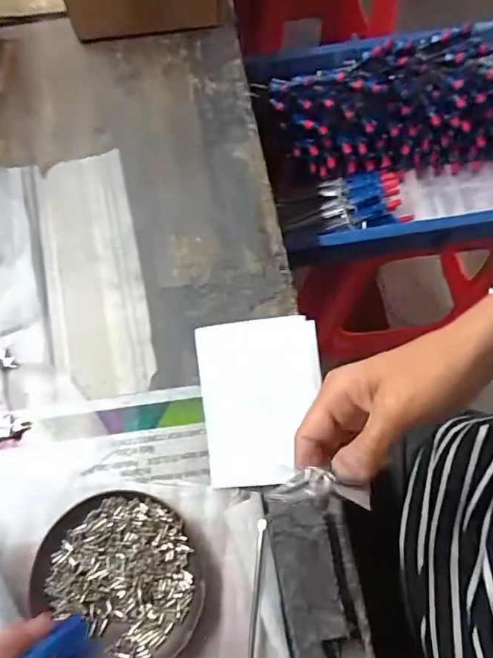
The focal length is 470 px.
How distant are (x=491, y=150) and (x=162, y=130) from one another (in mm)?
435

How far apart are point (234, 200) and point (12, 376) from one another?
0.252m

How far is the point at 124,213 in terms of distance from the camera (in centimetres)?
42.8

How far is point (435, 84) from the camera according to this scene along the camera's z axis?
0.585m

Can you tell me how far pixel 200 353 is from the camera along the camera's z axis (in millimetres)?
394

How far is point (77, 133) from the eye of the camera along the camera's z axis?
46.2cm

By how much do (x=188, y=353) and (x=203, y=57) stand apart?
31.9cm

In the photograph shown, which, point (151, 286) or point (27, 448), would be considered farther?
point (151, 286)

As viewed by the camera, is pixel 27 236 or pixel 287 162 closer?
pixel 27 236

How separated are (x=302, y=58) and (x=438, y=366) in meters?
0.514

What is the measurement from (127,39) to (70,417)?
39.4 centimetres

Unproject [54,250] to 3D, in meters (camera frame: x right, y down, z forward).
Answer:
(-0.176, -0.069, 0.415)

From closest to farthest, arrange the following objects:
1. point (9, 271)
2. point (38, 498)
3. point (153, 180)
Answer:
point (38, 498) → point (9, 271) → point (153, 180)

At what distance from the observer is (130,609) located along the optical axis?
0.978 feet

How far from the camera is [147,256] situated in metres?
0.416

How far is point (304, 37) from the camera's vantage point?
1186mm

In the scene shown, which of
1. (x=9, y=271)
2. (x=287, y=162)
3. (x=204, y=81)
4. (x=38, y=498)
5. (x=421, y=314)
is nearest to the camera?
(x=38, y=498)

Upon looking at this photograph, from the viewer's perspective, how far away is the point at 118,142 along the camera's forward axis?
455 millimetres

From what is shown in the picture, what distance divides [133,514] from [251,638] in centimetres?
11.5

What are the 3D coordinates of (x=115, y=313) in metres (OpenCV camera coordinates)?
(-0.115, -0.011, 0.395)

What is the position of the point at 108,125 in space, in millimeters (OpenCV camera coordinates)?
(-138, -195, 461)

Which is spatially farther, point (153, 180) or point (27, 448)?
point (153, 180)

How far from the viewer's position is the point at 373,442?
0.261 m
